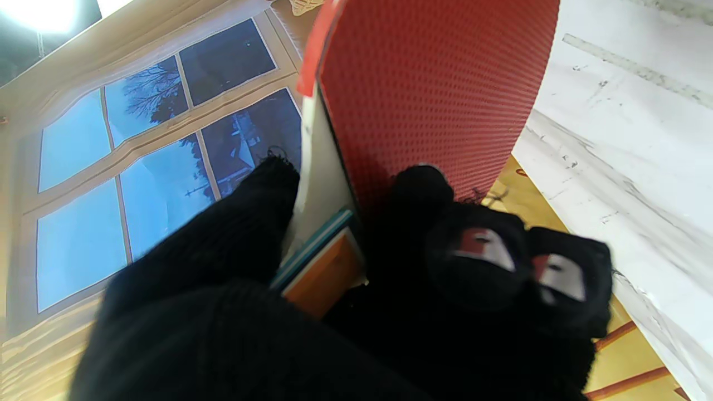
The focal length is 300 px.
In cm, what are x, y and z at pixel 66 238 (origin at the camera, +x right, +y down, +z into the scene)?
(-58.8, 7.1, 61.2)

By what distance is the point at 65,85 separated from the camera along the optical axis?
0.81m

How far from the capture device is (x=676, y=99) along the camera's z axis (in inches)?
8.15

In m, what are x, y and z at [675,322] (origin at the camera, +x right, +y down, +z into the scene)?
(0.334, 0.124, 0.310)

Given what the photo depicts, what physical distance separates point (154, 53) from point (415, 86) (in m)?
0.95

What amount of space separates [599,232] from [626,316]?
0.16m

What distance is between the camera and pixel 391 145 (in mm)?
96

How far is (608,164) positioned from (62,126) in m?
1.09

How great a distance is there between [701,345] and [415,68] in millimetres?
420

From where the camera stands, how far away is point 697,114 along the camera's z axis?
199mm

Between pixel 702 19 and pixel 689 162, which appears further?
pixel 689 162

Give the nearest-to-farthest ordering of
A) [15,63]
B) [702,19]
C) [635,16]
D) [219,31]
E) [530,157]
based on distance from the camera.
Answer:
[702,19] → [635,16] → [530,157] → [219,31] → [15,63]

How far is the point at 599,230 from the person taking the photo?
35.3cm

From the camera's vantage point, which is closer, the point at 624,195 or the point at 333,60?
the point at 333,60

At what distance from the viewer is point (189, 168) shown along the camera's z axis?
62.0 cm

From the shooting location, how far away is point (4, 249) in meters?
0.63

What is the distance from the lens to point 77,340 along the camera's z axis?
0.52 meters

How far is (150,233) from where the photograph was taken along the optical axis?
57.7 centimetres

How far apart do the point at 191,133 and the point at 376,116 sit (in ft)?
2.25

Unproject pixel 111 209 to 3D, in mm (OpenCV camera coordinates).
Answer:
(-499, 11, 618)

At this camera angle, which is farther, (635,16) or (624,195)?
(624,195)

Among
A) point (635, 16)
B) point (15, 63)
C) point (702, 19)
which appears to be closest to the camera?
point (702, 19)

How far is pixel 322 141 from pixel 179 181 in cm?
63.7
